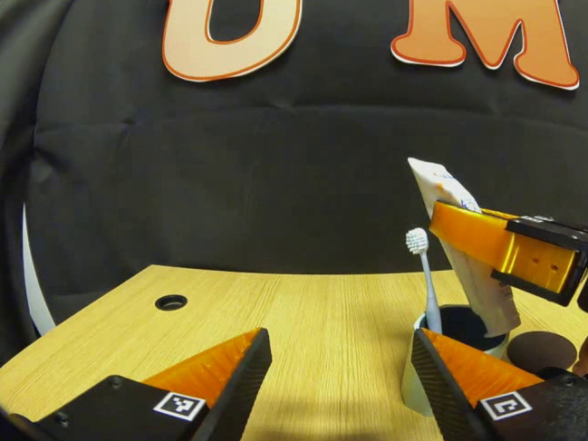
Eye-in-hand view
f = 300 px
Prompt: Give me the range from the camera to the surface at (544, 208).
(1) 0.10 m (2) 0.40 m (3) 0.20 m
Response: 2

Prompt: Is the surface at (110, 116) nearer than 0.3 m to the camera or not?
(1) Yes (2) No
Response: 2

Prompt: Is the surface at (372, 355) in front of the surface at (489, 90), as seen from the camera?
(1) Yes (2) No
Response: 1

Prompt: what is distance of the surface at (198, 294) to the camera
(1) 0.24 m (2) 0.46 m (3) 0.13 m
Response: 2

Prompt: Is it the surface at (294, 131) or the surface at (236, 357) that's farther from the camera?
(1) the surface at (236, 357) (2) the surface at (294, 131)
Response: 2

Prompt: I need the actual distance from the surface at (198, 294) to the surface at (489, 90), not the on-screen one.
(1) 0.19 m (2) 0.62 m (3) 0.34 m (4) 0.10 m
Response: 2

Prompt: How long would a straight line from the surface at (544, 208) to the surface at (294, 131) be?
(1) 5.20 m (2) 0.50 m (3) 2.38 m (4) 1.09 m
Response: 2

